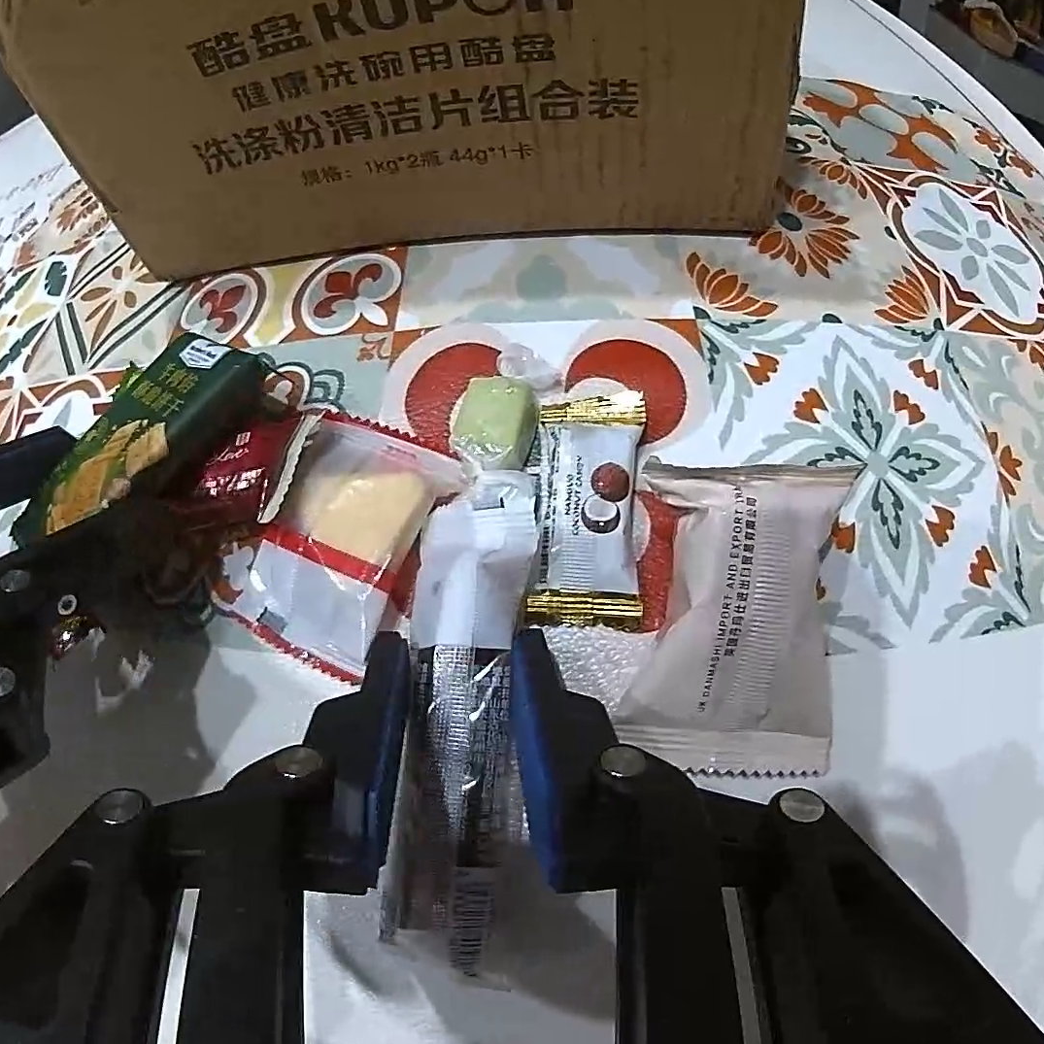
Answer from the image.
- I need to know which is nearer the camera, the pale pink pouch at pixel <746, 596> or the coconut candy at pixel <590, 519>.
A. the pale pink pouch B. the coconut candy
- A
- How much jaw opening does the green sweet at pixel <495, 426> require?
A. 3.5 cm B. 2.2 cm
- B
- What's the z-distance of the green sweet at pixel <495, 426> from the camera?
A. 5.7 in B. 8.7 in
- A
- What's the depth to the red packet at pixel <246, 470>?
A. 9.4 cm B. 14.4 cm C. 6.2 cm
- B
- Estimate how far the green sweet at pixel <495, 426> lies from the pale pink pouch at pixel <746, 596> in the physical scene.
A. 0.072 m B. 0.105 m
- A
